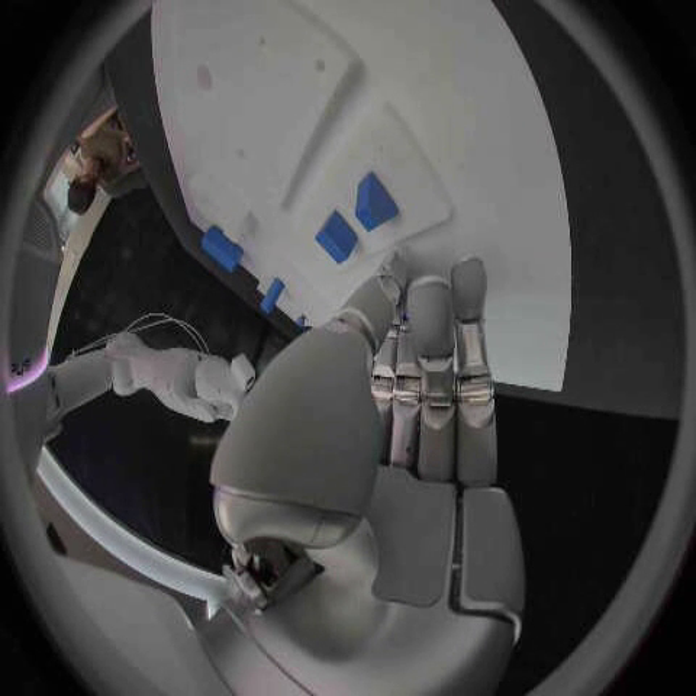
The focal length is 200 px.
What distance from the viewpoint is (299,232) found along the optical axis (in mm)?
151

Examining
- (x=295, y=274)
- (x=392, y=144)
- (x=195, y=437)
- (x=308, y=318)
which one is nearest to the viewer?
(x=392, y=144)

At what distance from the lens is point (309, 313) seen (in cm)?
28.9

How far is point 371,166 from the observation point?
7.6 centimetres

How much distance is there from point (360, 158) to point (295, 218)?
0.084 m

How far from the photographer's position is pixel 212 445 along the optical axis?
1055 mm

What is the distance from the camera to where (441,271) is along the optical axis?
11.4cm

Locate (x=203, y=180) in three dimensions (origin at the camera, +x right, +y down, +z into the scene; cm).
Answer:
(-15.1, -13.8, 13.9)

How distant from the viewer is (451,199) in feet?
0.248

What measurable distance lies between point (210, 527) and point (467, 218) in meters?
1.804

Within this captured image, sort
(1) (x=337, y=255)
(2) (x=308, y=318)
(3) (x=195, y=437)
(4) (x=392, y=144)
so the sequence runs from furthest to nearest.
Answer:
(3) (x=195, y=437) → (2) (x=308, y=318) → (1) (x=337, y=255) → (4) (x=392, y=144)

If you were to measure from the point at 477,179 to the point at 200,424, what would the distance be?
1446 mm

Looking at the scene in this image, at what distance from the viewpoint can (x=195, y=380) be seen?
32.7 centimetres

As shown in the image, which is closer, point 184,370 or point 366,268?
point 366,268

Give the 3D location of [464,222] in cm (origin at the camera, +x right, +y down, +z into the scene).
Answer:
(5.8, -5.1, 8.1)

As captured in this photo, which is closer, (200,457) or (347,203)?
(347,203)

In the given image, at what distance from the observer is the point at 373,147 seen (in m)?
0.068

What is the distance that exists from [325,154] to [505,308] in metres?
0.134

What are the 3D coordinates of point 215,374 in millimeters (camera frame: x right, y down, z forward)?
(-270, 43, 336)

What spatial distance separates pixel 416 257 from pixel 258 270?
25.0 cm

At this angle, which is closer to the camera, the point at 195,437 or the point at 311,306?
the point at 311,306

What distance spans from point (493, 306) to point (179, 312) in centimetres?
119.5

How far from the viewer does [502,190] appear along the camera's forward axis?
5.8 cm
